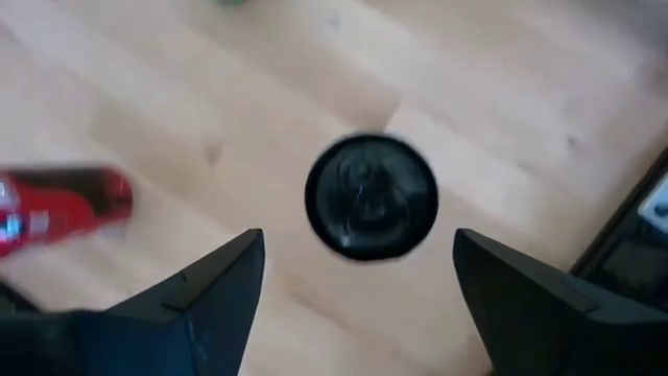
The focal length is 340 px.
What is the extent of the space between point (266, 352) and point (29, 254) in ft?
0.90

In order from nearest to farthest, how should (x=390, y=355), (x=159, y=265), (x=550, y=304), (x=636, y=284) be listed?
(x=550, y=304), (x=636, y=284), (x=390, y=355), (x=159, y=265)

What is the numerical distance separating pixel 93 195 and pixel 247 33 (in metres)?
0.19

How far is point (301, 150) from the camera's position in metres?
0.30

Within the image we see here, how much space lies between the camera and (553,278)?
7.2cm

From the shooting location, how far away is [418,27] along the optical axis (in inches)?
10.75

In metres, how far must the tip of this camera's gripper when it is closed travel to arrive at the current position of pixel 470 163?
0.20

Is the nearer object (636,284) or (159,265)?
(636,284)

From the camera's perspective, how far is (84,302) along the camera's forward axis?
350 millimetres

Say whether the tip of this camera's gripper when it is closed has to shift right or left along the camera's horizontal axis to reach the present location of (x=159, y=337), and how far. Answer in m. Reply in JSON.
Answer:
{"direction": "left", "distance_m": 0.039}

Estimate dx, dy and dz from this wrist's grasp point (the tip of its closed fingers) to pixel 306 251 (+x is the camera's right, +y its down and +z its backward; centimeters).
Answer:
(-3.5, 3.6, -19.4)

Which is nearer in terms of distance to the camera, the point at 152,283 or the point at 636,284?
the point at 636,284

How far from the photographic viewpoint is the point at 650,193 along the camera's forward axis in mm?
240

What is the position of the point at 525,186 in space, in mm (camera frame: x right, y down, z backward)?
(152, -3, -269)

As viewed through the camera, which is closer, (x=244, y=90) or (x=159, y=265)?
(x=244, y=90)

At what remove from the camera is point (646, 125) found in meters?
0.25

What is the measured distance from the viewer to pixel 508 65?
26.4cm

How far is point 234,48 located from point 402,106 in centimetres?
15.6

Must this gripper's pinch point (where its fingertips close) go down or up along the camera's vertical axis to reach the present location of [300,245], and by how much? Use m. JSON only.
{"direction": "down", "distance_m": 0.031}

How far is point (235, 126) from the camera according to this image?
1.001ft

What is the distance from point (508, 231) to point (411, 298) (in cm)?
9.7

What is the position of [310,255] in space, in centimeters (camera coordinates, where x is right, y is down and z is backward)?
(-2.1, 5.8, -30.3)

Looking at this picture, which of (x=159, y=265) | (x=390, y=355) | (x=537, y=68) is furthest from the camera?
(x=159, y=265)

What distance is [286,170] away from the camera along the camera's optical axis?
301 mm

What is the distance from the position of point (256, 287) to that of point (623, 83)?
304 millimetres

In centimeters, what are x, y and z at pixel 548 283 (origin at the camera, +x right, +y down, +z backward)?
(4.5, 2.0, -7.1)

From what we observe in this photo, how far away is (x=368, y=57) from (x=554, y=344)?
25.5cm
